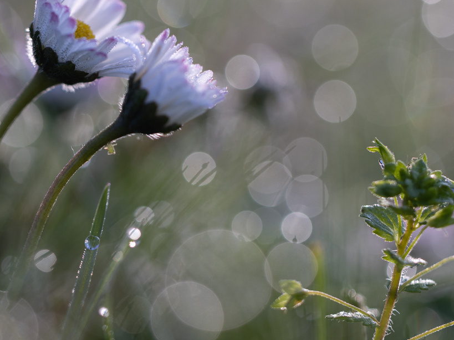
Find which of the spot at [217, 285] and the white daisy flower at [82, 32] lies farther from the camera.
The spot at [217, 285]

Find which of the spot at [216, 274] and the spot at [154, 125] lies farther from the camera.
The spot at [216, 274]

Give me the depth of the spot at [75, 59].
16.1 centimetres

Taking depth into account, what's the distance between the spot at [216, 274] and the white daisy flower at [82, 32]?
7.1 centimetres

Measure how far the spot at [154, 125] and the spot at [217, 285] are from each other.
7.1 centimetres

